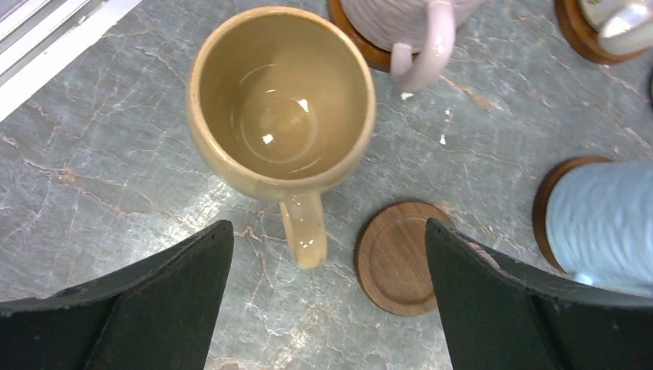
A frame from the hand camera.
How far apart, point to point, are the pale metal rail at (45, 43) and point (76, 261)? 0.15 metres
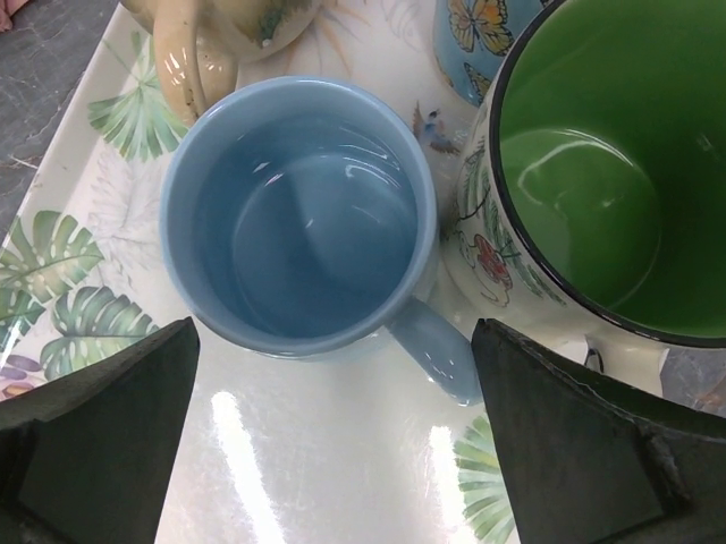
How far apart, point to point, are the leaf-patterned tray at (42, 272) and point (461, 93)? 0.23 metres
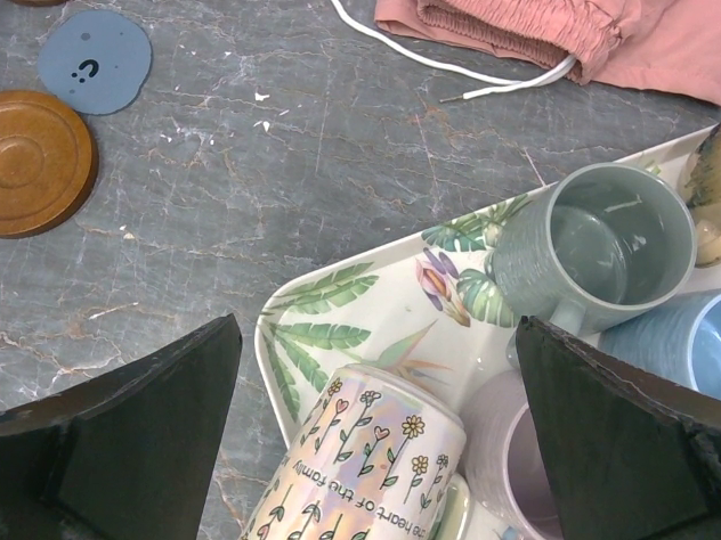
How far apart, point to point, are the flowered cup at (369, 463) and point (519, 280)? 0.15 metres
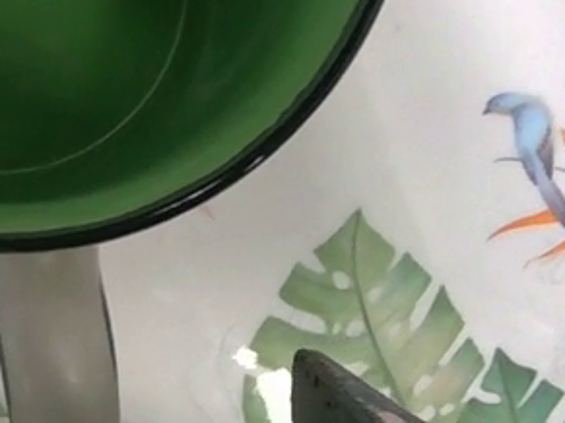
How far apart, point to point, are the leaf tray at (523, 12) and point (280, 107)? 0.16 metres
